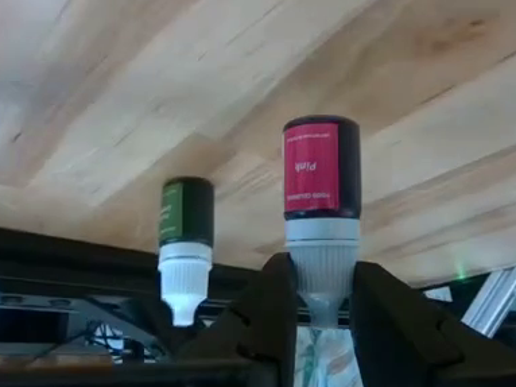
From the camera's point of view, does the red label near (309, 139) need to move closer or farther to get to the white cap near (183, 256)?
(1) closer
(2) farther
(2) farther
Across the image, toward the white cap near (183, 256), which way does the red label near (309, 139) need to go? Left or right?
(1) right
(2) left
(2) left
Please say whether the red label near (309, 139) is too wide for gripper fingers that open to 3 centimeters.
(1) No
(2) Yes
(1) No
Would the white cap near (183, 256) be too wide for fingers opened to 4 centimeters?
(1) Yes
(2) No
(2) No
In the image, should the red label near (309, 139) move up or down to reach the white cap near (183, 256)?
(1) down
(2) up
(1) down
